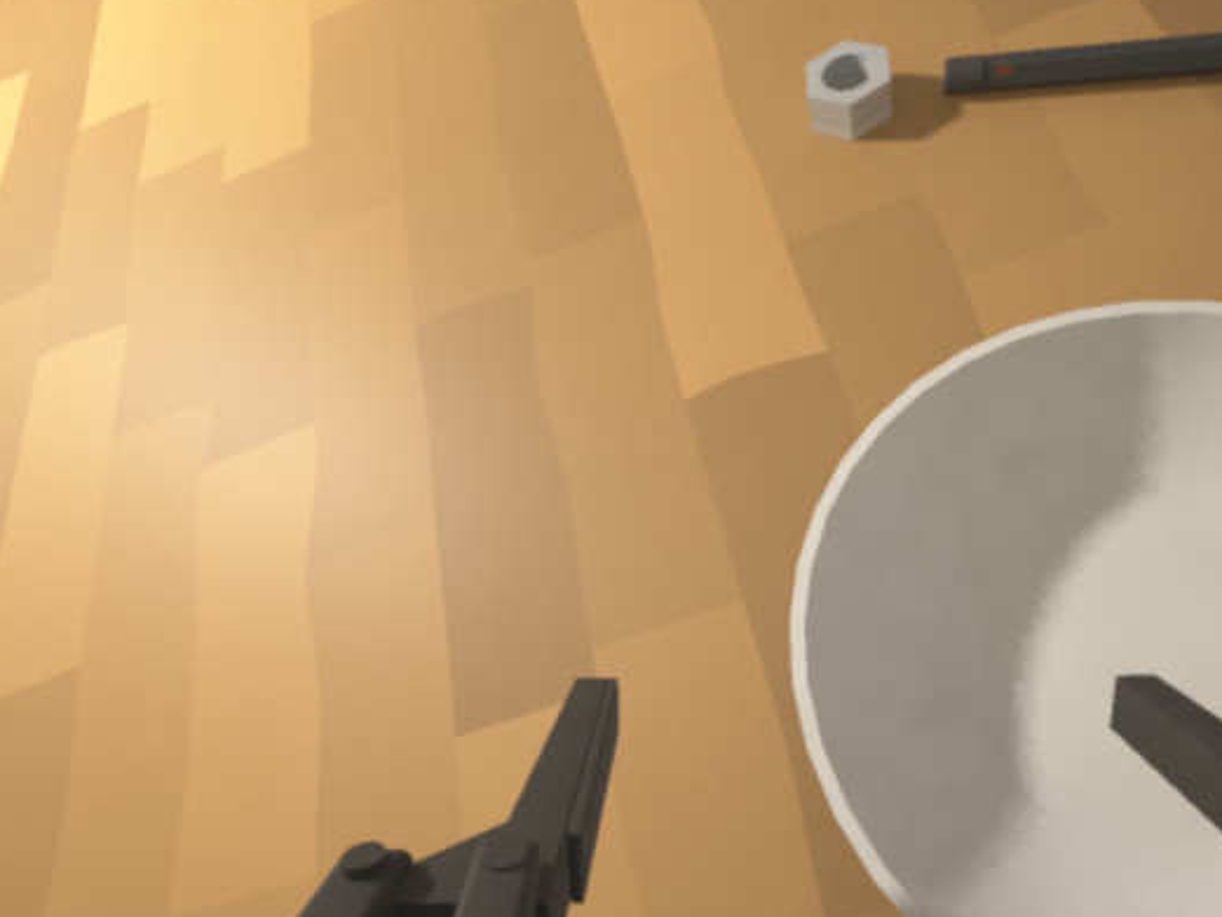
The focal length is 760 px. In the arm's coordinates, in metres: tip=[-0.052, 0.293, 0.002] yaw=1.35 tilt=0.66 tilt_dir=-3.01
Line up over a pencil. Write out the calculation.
Pencil: at (1178, 57)
Where the gripper would land if it went straight down: (875, 726)
Error right in the image ≈ 0.101 m
Error up in the image ≈ 0.185 m
Image right, in the arm's axes = (cos(yaw), sin(yaw)) = (cos(1.35), sin(1.35)) = (0.219, 0.976)
Image up, in the arm's axes = (-sin(yaw), cos(yaw)) = (-0.976, 0.219)
Move = error right · image right + error up · image up = 0.101 · (0.219, 0.976) + 0.185 · (-0.976, 0.219) = (-0.158, 0.139) m
Target = tip + move = (-0.052, 0.293) + (-0.158, 0.139) = (-0.210, 0.432) m
Length of the move = √((-0.158)² + 0.139²) = 0.210 m
Lined up before the move (within 0.02 m)? 0.210 ≥ 0.02, so no
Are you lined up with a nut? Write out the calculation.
Nut: at (845, 73)
Where the gripper would land if it went straight down: (875, 726)
Error right in the image ≈ 0.007 m (as if seen from straight overhead; perspective puts the point's pixel left of the landing spot)
Error up in the image ≈ 0.210 m
Image right, in the arm's axes = (cos(yaw), sin(yaw)) = (cos(1.35), sin(1.35)) = (0.219, 0.976)
Image up, in the arm's axes = (-sin(yaw), cos(yaw)) = (-0.976, 0.219)
Move = error right · image right + error up · image up = 0.007 · (0.219, 0.976) + 0.210 · (-0.976, 0.219) = (-0.203, 0.053) m
Target = tip + move = (-0.052, 0.293) + (-0.203, 0.053) = (-0.255, 0.346) m
Length of the move = √((-0.203)² + 0.053²) = 0.210 m
Lined up (within 0.02 m)? 0.210 ≥ 0.02, so no
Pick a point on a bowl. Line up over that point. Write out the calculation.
Bowl: at (1192, 566)
Where the gripper would land if it went straight down: (875, 726)
Error right in the image ≈ 0.072 m
Error up in the image ≈ 0.035 m
Image right, in the arm's axes = (cos(yaw), sin(yaw)) = (cos(1.35), sin(1.35)) = (0.219, 0.976)
Image up, in the arm's axes = (-sin(yaw), cos(yaw)) = (-0.976, 0.219)
Move = error right · image right + error up · image up = 0.072 · (0.219, 0.976) + 0.035 · (-0.976, 0.219) = (-0.018, 0.078) m
Target = tip + move = (-0.052, 0.293) + (-0.018, 0.078) = (-0.070, 0.371) m
Length of the move = √((-0.018)² + 0.078²) = 0.080 m
Lined up before the move (within 0.02 m)? 0.080 ≥ 0.02, so no
